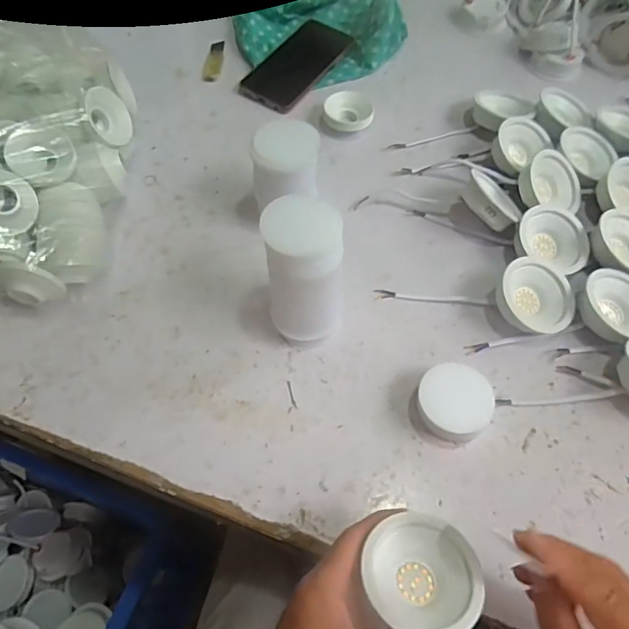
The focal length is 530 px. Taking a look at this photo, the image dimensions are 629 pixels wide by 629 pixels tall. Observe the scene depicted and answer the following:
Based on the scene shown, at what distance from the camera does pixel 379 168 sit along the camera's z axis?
1.908 feet

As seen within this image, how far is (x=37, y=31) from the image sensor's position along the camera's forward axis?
540mm

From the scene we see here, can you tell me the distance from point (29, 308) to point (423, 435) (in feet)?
1.207

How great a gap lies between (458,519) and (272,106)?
0.492 meters

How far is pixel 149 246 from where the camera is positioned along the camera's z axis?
52.4cm

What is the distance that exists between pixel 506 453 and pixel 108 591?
2.322 feet

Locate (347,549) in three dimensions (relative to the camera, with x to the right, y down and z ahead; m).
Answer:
(0.020, 0.144, 0.322)

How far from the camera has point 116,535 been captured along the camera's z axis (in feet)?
2.841

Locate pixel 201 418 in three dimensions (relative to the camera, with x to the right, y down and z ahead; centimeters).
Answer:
(-9.3, 8.6, 43.4)

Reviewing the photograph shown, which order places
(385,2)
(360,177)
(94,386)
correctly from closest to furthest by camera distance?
(94,386) < (360,177) < (385,2)

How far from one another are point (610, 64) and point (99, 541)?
101.3 centimetres

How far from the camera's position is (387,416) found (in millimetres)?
437

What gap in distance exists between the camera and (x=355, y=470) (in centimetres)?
41.2

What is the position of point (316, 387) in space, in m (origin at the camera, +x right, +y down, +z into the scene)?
(0.001, 0.062, 0.449)

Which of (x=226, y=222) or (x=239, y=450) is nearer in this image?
(x=239, y=450)

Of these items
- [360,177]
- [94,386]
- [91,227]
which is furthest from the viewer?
[360,177]

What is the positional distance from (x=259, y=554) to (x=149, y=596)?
1.351 ft

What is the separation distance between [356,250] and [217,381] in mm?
186

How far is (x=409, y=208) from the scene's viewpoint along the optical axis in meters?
0.552

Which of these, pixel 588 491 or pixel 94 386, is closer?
pixel 588 491

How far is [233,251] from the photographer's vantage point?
20.56 inches

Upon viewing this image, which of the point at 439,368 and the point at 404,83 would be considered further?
the point at 404,83

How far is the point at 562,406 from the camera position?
44.4cm
